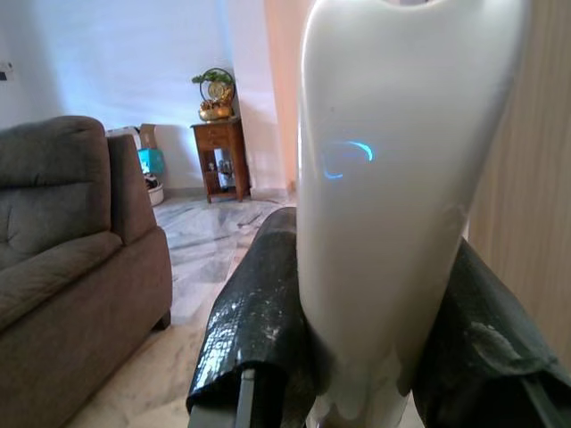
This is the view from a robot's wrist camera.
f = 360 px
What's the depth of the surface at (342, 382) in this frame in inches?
Close to 2.5 in.

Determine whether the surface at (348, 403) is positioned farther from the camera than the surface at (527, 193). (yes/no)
no

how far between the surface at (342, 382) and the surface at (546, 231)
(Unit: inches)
It comes to 43.7 in.

